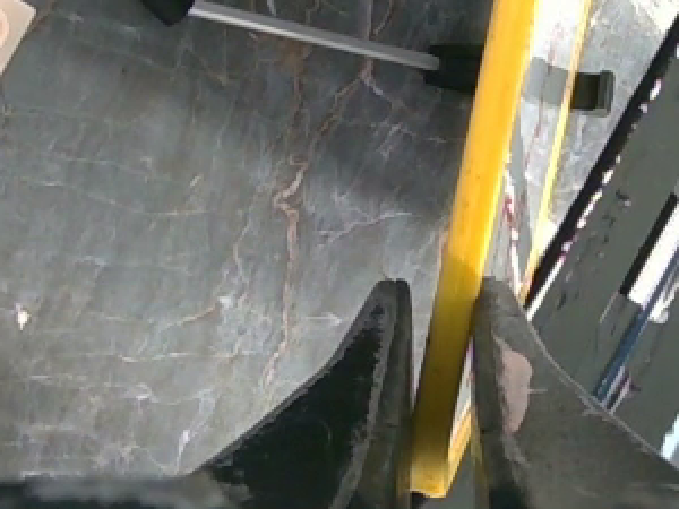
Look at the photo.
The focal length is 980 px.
Q1. Estimate how far from the lens the point at (229, 256) is. Answer in a sentence.
A1. The camera is separated from the point at (229, 256) by 30.0 cm.

Q2. Which is at less depth: the point at (652, 123) or the point at (93, 191)? Answer in a sentence.
A2. Of the point at (652, 123) and the point at (93, 191), the one in front from the camera's view is the point at (93, 191).

Q3. How far off is the point at (57, 186) from whoever took this picture? Answer in a sentence.
A3. From where the picture was taken, the point at (57, 186) is about 26.7 cm away.

Q4. Ranking the point at (245, 360) and the point at (616, 213) by distance from the camera, which comes out farther? Answer in a sentence.
A4. Between the point at (616, 213) and the point at (245, 360), the one that lies farther from the camera is the point at (616, 213).

Q5. Find the distance between the point at (57, 186) and the point at (652, 123). Answer in a sentence.
A5. The point at (57, 186) and the point at (652, 123) sit about 23.6 cm from each other.

Q6. Please tell me the depth of the point at (259, 335) as seen from the camera. Answer in a sentence.
A6. The photo places the point at (259, 335) at a depth of 31.3 cm.

